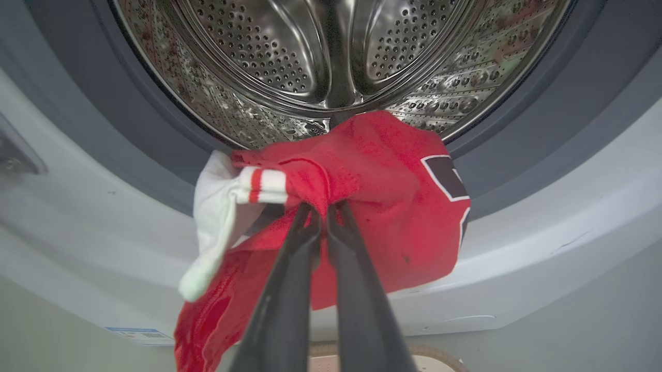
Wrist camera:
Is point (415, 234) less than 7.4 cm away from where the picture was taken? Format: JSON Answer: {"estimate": false}
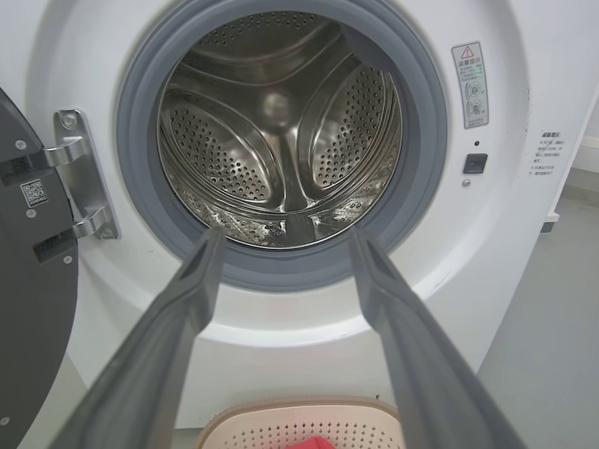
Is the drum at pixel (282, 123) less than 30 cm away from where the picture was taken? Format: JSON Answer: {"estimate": false}
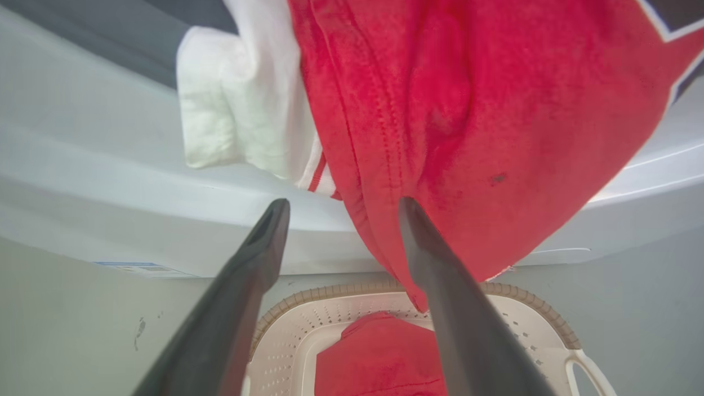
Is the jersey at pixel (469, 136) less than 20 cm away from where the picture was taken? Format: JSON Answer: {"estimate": true}
